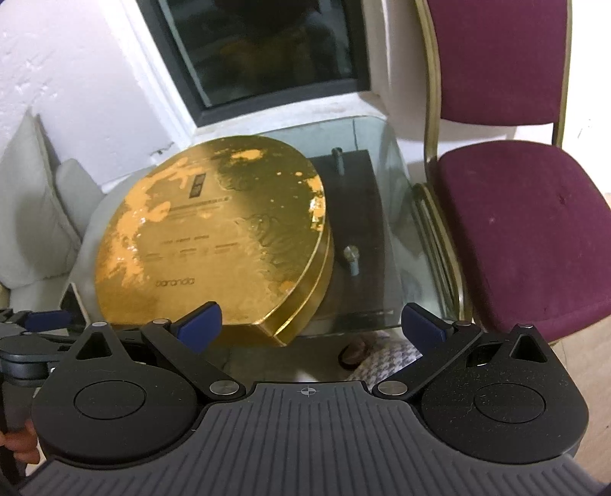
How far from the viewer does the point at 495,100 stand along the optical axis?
41.8cm

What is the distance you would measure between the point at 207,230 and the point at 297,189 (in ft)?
0.40

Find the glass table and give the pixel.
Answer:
(386,160)

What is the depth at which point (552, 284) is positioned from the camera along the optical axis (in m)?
0.30

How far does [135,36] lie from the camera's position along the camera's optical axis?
1.341 ft

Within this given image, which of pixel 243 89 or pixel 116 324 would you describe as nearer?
pixel 116 324

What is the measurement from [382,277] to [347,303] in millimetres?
66

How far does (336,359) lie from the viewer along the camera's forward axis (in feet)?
2.34

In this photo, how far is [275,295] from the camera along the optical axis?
0.907ft

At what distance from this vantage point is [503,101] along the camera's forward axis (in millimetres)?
416

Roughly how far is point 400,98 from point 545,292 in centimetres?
47.5

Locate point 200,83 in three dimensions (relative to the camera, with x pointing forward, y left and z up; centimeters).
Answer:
(60.9, 28.7, 41.1)

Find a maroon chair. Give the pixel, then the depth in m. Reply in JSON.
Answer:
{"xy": [527, 221], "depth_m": 0.362}

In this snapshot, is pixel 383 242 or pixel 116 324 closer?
pixel 116 324

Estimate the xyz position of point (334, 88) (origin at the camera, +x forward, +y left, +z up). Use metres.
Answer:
(0.639, -0.055, 0.389)

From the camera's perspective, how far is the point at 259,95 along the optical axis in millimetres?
659

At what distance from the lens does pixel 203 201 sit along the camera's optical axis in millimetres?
363

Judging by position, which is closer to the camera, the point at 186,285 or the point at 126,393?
the point at 126,393

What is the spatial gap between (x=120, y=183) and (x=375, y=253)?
2.094 ft
